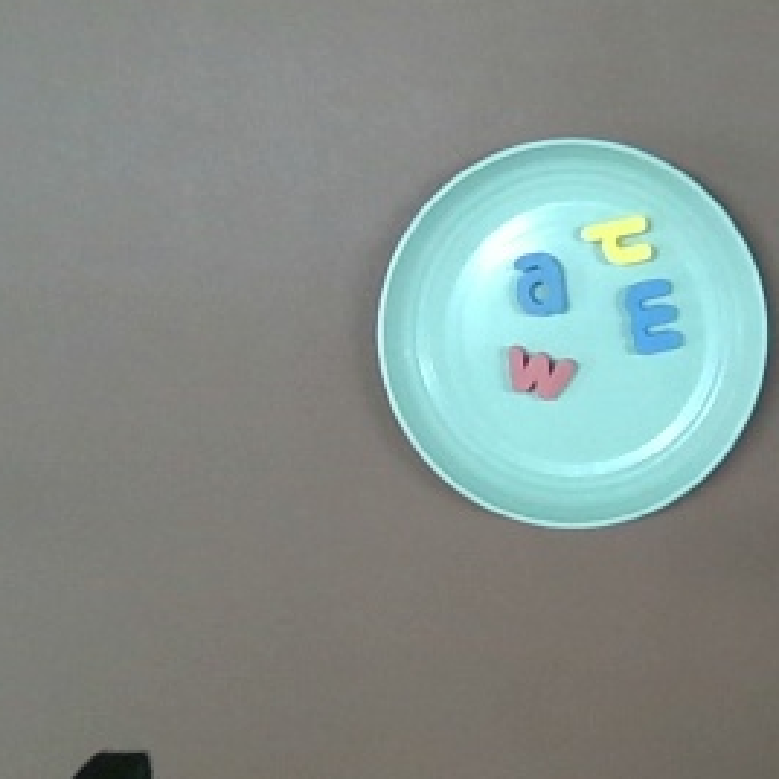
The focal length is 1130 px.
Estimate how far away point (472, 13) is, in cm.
58.1
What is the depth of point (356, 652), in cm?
63.1
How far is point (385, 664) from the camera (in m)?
0.631
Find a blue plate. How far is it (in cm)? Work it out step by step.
Position in the image: (571, 324)
Edges: (572, 140), (572, 527)
Apparent span = 527 − 140 = 387 px
True span ≈ 19.9 cm
Distance = focal length × true span ÷ apparent span = 1130 × 19.9 ÷ 387 = 58.1 cm
